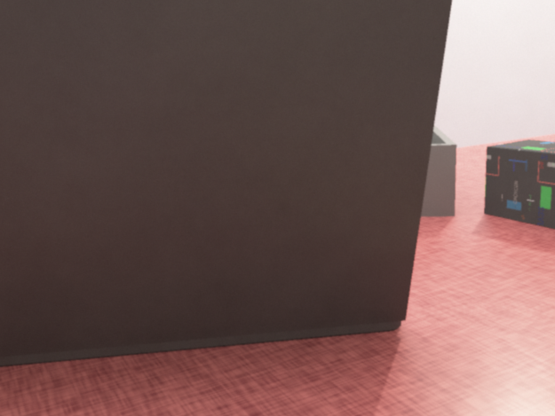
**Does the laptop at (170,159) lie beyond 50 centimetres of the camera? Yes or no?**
No.

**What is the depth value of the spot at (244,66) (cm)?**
27.4 centimetres.

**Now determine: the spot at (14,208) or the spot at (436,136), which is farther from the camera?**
The spot at (436,136).

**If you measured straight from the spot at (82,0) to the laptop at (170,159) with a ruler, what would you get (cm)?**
8.1 centimetres.

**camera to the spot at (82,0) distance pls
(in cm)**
25.1 centimetres.

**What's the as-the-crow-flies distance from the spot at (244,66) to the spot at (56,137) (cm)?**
9.3 centimetres.

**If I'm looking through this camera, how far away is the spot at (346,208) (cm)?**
32.2 centimetres.

